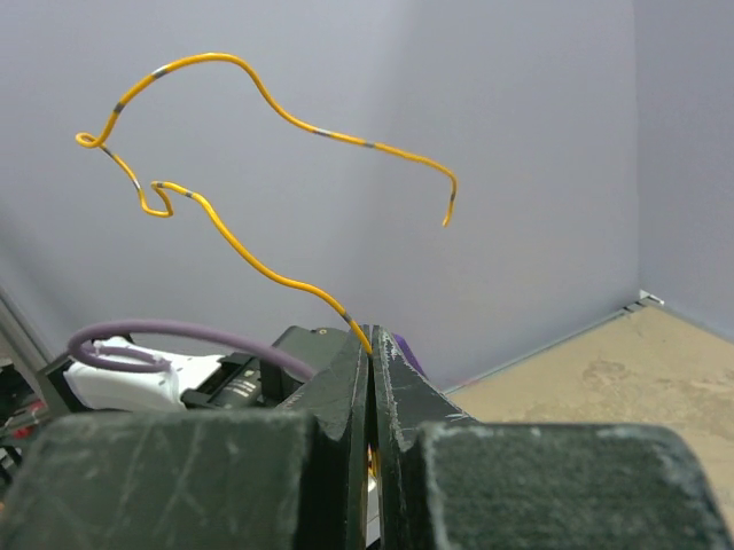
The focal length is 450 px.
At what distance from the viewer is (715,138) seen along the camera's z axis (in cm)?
68.0

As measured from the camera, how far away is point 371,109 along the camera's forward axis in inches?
26.13

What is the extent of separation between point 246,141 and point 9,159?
28.9cm

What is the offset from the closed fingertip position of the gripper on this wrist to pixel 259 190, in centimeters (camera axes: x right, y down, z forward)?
(-16.9, -15.2, 51.2)

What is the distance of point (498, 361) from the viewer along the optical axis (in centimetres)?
90.4

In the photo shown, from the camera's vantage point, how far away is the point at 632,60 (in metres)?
0.756

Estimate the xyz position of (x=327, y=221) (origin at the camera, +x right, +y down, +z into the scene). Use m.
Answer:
(-0.076, -0.094, 0.706)

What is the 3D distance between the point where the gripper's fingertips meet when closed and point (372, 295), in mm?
624

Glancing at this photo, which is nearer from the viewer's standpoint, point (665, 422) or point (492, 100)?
point (665, 422)

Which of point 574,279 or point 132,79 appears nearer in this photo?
point 132,79

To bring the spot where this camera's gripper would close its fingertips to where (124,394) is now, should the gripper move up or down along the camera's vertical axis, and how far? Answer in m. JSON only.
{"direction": "down", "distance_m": 0.088}

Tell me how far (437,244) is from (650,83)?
1.466 ft

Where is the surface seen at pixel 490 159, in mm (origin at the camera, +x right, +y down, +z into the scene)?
(189, -203, 747)

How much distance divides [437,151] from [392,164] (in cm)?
7.6

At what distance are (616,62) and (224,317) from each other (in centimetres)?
77.3

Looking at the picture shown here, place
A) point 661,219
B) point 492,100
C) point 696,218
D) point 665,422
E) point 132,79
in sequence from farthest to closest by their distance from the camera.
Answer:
point 661,219 → point 696,218 → point 492,100 → point 665,422 → point 132,79

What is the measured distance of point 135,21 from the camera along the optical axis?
547 mm

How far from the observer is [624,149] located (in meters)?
0.815

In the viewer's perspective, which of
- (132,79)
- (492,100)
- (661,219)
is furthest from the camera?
(661,219)

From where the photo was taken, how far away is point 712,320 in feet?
2.588

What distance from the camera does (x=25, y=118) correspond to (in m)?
0.548

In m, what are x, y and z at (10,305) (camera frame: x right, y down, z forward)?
(-0.497, 0.032, 0.607)

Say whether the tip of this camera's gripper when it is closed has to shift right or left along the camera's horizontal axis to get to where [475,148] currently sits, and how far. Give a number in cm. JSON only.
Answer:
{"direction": "right", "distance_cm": 16.3}

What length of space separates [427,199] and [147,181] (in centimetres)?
41.7

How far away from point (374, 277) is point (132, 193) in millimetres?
381

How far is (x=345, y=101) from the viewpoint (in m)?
0.650

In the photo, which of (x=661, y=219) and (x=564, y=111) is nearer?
(x=564, y=111)
